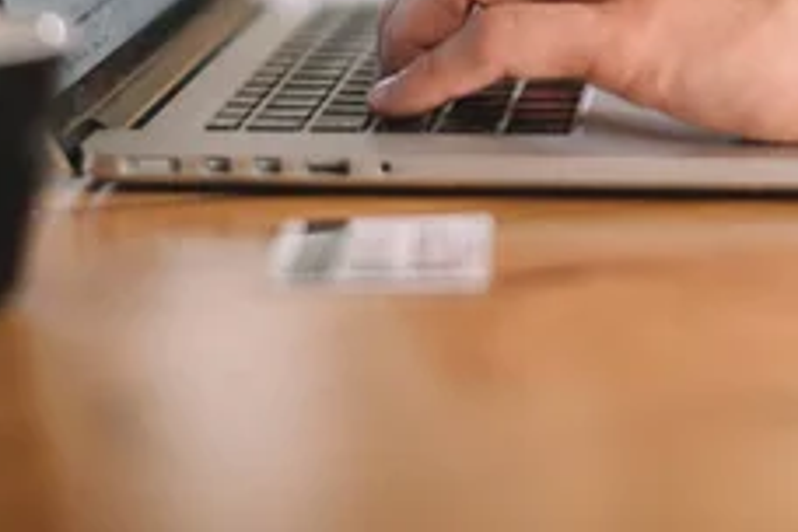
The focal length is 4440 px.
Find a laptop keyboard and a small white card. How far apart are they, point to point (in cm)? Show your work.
Laptop keyboard: at (348, 78), depth ≈ 123.9 cm
Small white card: at (386, 253), depth ≈ 104.0 cm
Offset across the image ≈ 3.7 cm
Depth offset = 123.9 − 104.0 = 19.9 cm
Total distance = √(offset across the image² + depth offset²) = √(3.7² + 19.9²) = 20.2 cm
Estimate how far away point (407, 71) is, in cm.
113.2
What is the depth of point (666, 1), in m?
1.116
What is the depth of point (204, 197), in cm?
111.2
